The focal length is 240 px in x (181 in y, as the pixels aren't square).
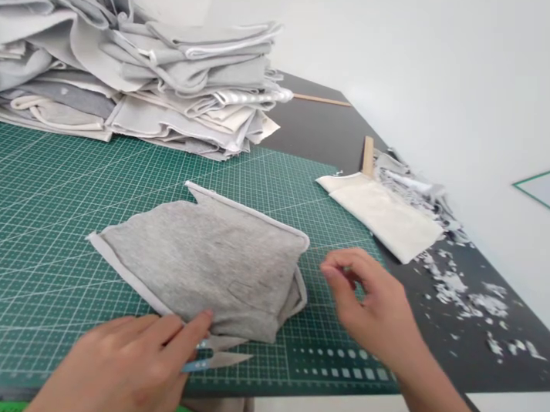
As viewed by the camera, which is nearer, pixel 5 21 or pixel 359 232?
pixel 5 21

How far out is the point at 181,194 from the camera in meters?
0.316

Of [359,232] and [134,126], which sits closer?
[134,126]

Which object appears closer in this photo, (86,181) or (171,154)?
(86,181)

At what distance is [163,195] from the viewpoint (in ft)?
0.989

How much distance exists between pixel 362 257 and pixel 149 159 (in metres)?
0.322

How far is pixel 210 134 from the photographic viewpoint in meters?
0.338

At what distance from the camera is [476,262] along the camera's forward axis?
1.971ft

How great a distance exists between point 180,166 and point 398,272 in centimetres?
41.0

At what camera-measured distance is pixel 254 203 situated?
1.245ft

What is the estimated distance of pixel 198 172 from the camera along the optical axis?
1.174 ft

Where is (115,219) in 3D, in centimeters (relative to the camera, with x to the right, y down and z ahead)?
(-18.6, 2.3, 24.8)

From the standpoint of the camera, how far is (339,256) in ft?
0.961

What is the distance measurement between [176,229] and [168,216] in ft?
0.084

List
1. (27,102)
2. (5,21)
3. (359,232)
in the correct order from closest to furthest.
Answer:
1. (5,21)
2. (27,102)
3. (359,232)

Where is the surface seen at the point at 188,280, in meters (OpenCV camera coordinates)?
(-0.090, 0.101, 0.247)

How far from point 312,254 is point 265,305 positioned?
12.9 centimetres

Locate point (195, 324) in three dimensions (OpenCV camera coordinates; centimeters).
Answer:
(-6.8, 13.0, 20.8)

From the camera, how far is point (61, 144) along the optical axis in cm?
25.8

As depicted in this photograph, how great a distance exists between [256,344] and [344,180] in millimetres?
393

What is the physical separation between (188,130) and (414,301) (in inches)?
18.34

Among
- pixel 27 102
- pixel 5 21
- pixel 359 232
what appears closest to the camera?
pixel 5 21

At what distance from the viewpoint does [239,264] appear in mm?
282
